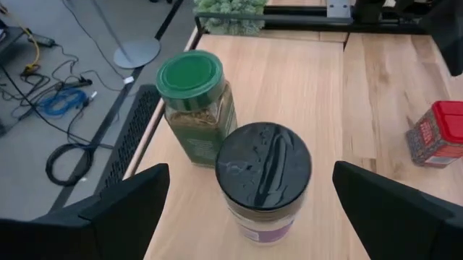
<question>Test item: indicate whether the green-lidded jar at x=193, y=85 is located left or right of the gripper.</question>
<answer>Left.</answer>
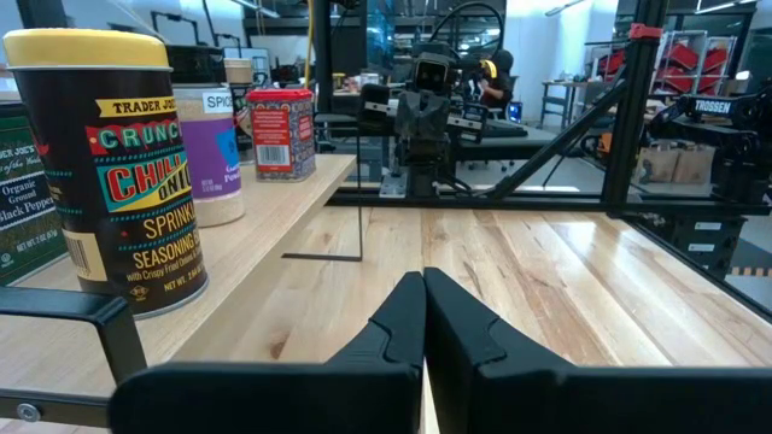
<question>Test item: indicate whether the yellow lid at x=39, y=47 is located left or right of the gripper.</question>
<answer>Left.</answer>
